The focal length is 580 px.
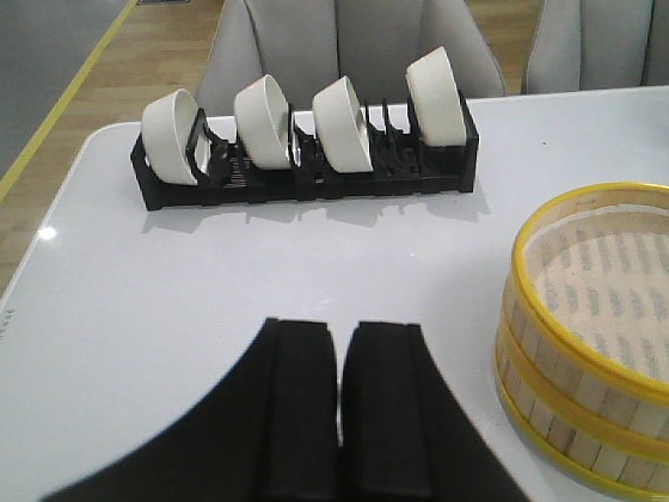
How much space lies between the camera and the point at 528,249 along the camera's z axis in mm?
468

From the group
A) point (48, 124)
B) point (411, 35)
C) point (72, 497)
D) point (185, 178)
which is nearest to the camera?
point (72, 497)

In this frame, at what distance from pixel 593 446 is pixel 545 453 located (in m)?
0.05

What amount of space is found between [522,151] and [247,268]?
39.7cm

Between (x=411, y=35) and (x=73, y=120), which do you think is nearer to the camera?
(x=411, y=35)

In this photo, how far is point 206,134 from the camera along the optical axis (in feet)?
2.48

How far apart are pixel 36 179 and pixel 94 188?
1657 mm

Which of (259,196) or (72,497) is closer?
(72,497)

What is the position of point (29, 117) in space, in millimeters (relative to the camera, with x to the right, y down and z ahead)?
(-1308, -572, 2532)

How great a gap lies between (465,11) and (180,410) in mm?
730

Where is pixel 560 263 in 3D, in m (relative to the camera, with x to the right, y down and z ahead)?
(0.187, 0.010, 0.483)

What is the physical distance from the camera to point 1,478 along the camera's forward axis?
475mm

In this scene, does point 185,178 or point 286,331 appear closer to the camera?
point 286,331

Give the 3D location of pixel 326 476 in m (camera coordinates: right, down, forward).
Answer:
(-0.001, 0.029, 0.076)

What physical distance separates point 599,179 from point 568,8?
1.249ft

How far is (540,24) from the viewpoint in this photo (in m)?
0.94

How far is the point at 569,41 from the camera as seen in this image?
0.94 m

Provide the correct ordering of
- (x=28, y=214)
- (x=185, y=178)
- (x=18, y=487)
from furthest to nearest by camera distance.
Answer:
(x=28, y=214)
(x=185, y=178)
(x=18, y=487)

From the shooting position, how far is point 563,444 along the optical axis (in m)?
0.43

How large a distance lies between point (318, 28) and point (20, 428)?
722 mm

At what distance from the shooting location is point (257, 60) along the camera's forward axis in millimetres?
937

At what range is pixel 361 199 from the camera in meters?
0.71

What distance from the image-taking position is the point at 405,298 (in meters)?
0.59
